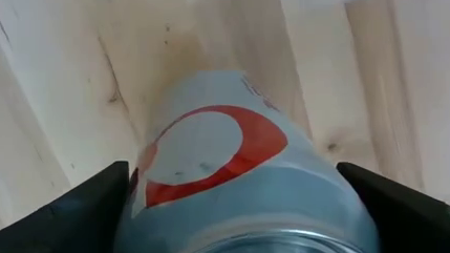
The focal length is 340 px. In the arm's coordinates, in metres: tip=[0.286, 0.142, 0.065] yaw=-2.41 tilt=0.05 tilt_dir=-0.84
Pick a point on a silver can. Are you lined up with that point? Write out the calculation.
Silver can: pixel (240, 199)
Spot straight below the gripper: (244, 180)
Gap right in the image ≈ -0.004 m
Gap up in the image ≈ 0.015 m (measured in the arm's xy plane; from this camera angle, the point appears below the landing spot)
Image right, in the arm's axes = (cos(yaw), sin(yaw)) = (cos(-2.41), sin(-2.41)) = (-0.744, -0.668)
Image up, in the arm's axes = (-sin(yaw), cos(yaw)) = (0.668, -0.744)
Move = gap right × image right + gap up × image up = -0.004 × (-0.744, -0.668) + 0.015 × (0.668, -0.744) = (0.013, -0.008) m
New position = tip + move = (0.286, 0.142) + (0.013, -0.008) = (0.299, 0.134) m
Distance to move = √(0.013² + (-0.008)²) = 0.015 m
Lined up (within 0.02 m)? 0.015 < 0.02, so yes
